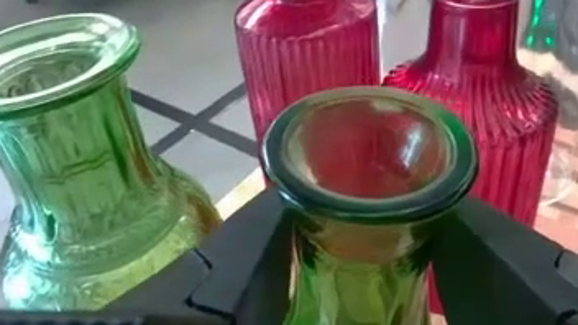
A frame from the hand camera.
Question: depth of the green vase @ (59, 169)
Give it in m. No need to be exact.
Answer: Close to 0.13 metres.

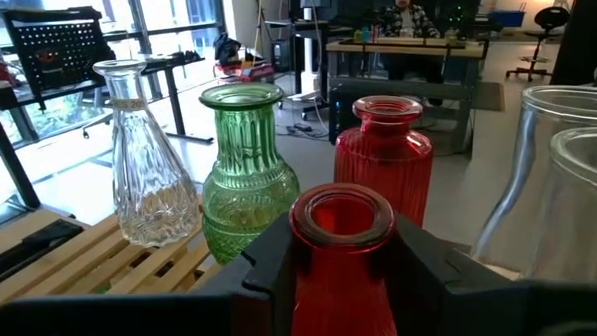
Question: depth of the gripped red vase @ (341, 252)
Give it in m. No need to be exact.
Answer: Close to 0.08 metres.

